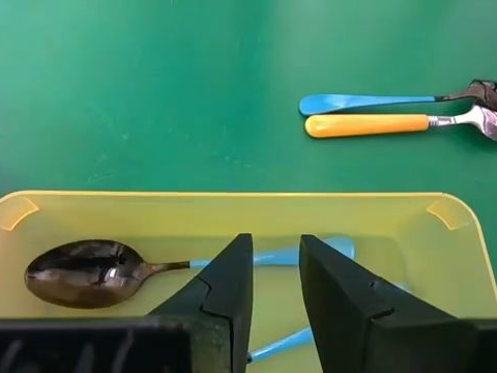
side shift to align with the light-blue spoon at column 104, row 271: Left: 9.1 cm
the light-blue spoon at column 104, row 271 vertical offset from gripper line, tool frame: Down: 5.4 cm
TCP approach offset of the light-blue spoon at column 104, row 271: 6.6 cm
